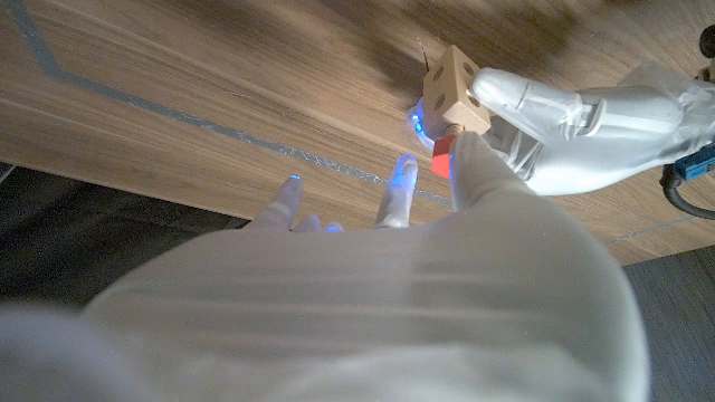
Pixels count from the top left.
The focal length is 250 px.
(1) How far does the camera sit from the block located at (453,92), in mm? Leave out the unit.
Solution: 163
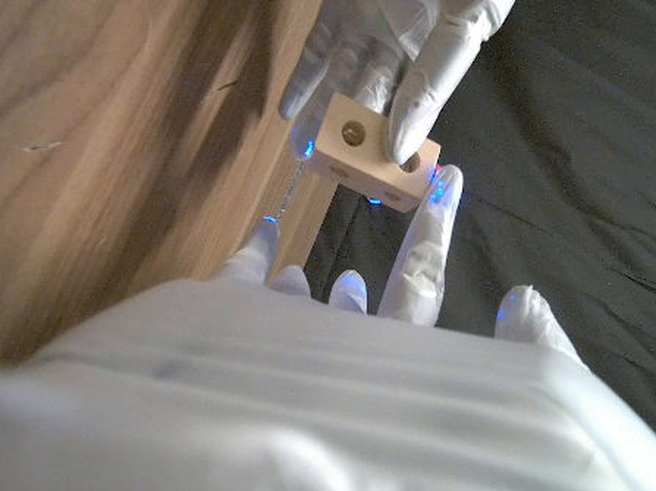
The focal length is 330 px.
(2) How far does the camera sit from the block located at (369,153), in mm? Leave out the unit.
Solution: 162
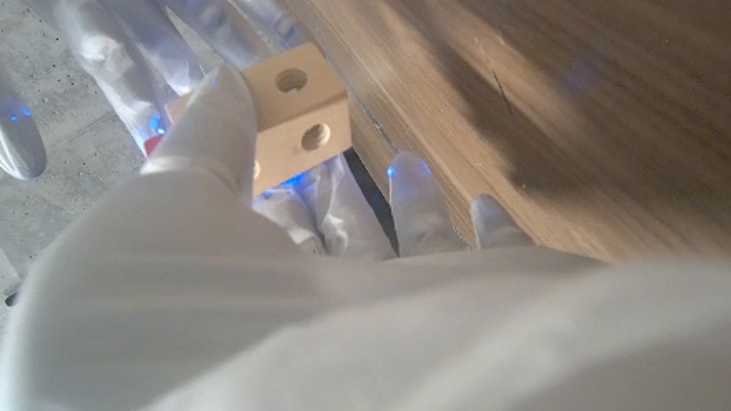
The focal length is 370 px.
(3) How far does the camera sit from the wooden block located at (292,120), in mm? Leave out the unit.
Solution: 123
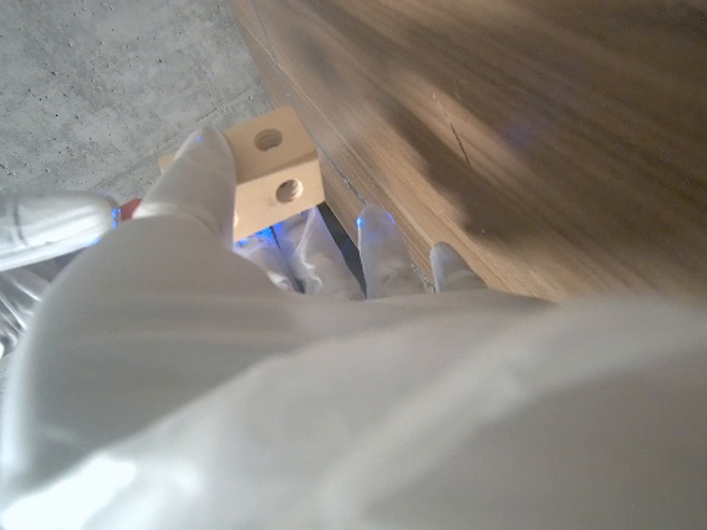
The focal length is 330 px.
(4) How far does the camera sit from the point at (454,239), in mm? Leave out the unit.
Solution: 238
